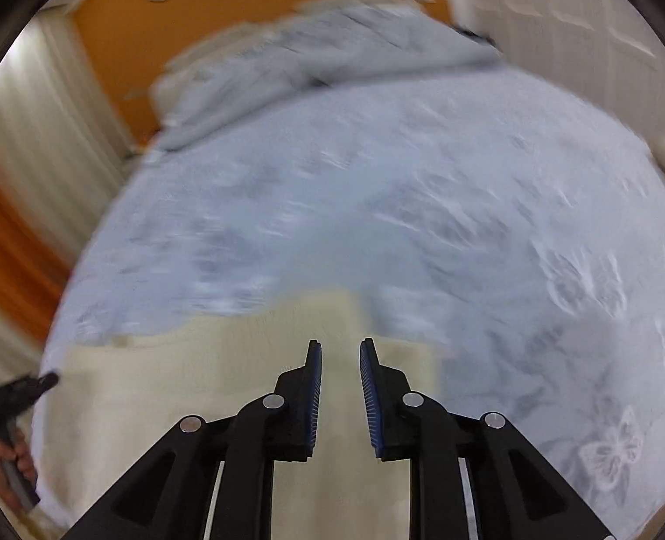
> Which is nearest the camera out of the spot at pixel <329, 516> and the spot at pixel <244, 420>? Use a full sentence.
Between the spot at pixel <329, 516> and the spot at pixel <244, 420>, the one that comes first in depth is the spot at pixel <244, 420>.
> Is the spot at pixel <557, 242> at less than 0.091 metres from the camera? Return a boolean.
false
> Tell me how far into the scene the spot at pixel <335, 332> sits, measured from the camera. Measure in m. No need to be exact. Use a full sentence.
The camera is separated from the spot at pixel <335, 332> by 0.20 metres.
> what depth is the spot at pixel <172, 86> at
Measure in m. No need to be exact. Use a full sentence.
The distance from the camera to the spot at pixel <172, 86> is 1.16 metres.
> I need the actual distance from the spot at pixel <306, 91> to the spot at pixel <220, 283>, not the on-screen one. Measure in m. No need to be exact. Use a full sentence.
The actual distance between the spot at pixel <306, 91> and the spot at pixel <220, 283> is close to 0.79 metres.
> What distance is the spot at pixel <306, 91> from the camera at (m)? No need to be exact. Use a full sentence.
The camera is separated from the spot at pixel <306, 91> by 0.78 metres.
